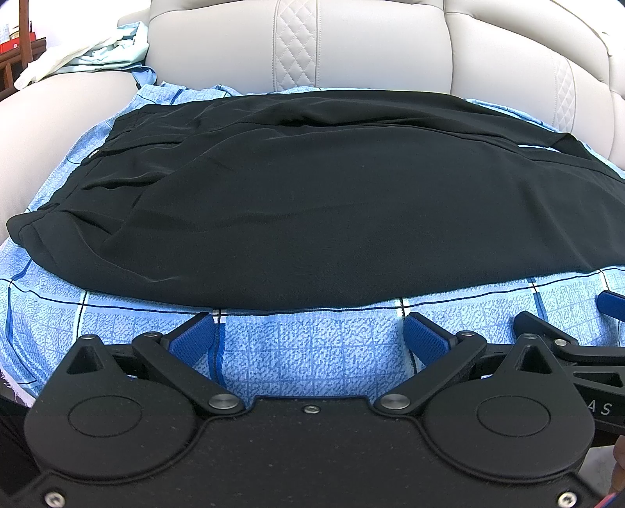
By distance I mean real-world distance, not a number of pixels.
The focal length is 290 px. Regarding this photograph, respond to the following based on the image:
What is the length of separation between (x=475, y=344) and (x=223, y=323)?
123mm

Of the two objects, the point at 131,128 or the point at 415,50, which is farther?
the point at 415,50

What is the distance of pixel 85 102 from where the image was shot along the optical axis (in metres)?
0.341

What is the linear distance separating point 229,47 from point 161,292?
537 millimetres

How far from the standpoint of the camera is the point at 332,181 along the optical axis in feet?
0.694

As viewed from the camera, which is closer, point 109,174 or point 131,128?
point 109,174

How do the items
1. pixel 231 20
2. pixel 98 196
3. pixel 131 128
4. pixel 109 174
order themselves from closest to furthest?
pixel 98 196 < pixel 109 174 < pixel 131 128 < pixel 231 20

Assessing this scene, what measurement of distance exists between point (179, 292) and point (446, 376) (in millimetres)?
137

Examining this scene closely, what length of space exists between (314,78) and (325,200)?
0.416 meters

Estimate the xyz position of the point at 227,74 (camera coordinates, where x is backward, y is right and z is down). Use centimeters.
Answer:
(-49.0, -16.9, -34.3)

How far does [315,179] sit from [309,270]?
0.080 metres

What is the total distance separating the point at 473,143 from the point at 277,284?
25.7cm

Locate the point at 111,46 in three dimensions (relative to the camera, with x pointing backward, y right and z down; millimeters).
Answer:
(-427, -465, -463)

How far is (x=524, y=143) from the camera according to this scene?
315 millimetres

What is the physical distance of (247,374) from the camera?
0.431 feet

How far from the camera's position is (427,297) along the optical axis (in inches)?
6.26

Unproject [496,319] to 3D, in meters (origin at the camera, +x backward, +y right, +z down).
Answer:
(-0.147, 0.111, 0.044)

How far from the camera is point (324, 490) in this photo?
0.036 meters

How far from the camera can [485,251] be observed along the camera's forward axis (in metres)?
0.172

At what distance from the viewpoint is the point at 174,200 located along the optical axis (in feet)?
0.608

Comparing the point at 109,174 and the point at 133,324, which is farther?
the point at 109,174

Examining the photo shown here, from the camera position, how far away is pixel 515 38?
0.431m

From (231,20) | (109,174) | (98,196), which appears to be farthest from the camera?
(231,20)
